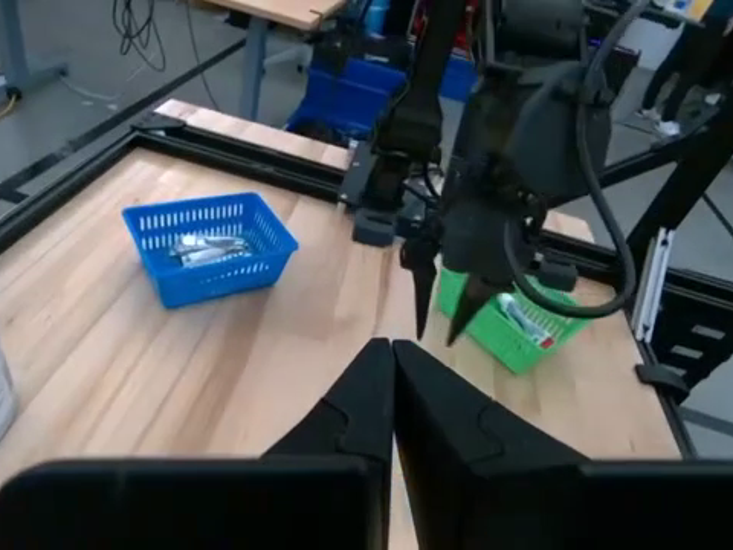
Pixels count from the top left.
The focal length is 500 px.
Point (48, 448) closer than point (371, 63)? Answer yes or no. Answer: yes
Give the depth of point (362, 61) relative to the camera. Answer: 242 cm
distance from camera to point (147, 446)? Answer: 37 cm
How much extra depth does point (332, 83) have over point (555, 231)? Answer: 165 cm
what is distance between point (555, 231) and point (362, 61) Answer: 191 cm
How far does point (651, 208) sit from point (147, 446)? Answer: 66 cm
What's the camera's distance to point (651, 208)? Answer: 67 cm
